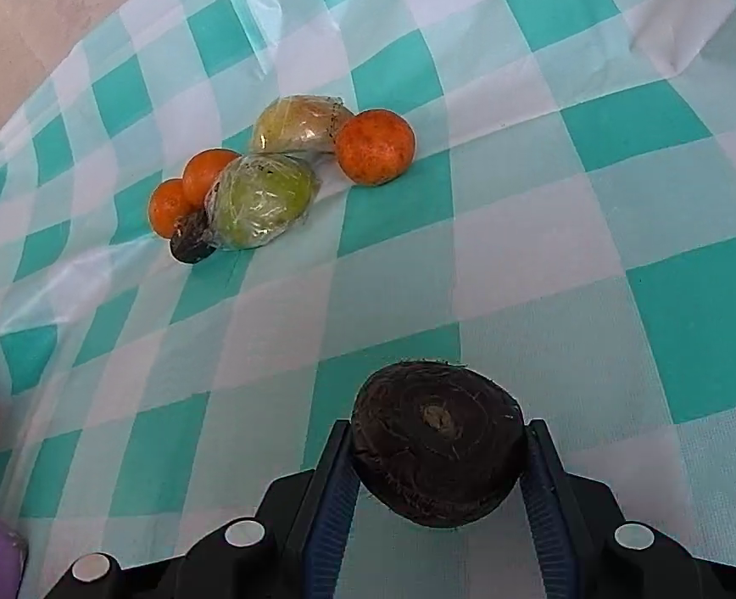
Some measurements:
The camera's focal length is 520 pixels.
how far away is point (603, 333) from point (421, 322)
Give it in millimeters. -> Looks like 65 millimeters.
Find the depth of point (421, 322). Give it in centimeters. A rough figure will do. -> The camera is 18 centimeters from point (421, 322).
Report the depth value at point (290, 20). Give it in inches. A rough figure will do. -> Approximately 14 inches.
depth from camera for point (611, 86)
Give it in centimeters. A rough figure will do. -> Looks like 22 centimeters.
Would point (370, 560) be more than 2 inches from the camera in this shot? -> yes
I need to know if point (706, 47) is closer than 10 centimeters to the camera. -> no
